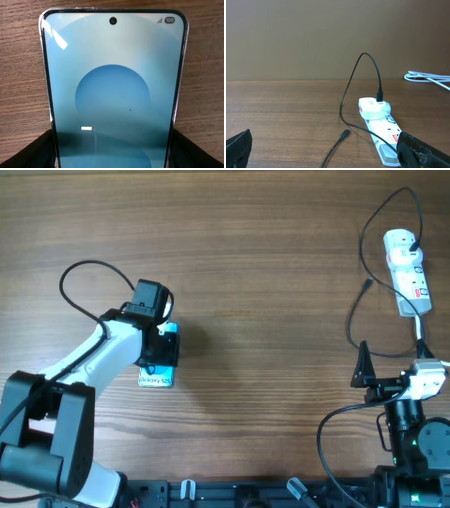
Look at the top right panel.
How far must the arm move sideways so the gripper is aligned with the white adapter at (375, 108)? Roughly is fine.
right 4 inches

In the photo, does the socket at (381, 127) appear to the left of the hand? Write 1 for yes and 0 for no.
0

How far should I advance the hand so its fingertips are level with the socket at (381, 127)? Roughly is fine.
roughly 7 inches

